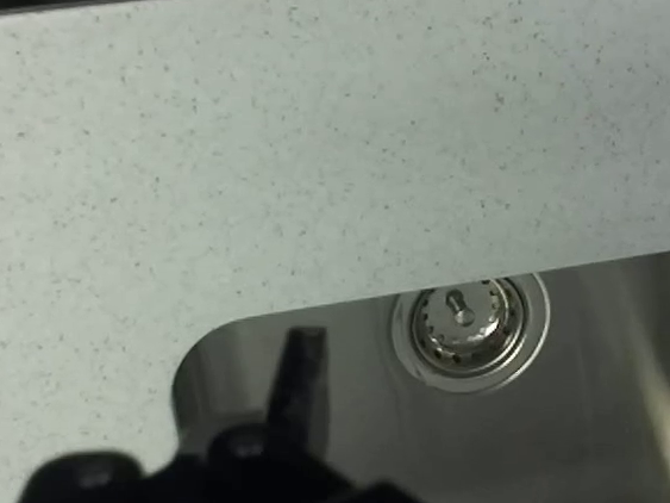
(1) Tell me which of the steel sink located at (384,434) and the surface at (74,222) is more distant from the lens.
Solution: The steel sink located at (384,434)
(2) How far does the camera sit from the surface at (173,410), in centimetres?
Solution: 44.6 cm
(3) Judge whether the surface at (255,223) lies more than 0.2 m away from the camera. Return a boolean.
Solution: True
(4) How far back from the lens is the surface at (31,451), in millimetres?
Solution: 445 mm
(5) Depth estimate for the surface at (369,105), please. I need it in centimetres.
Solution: 39.9 cm
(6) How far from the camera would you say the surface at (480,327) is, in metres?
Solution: 0.643 m
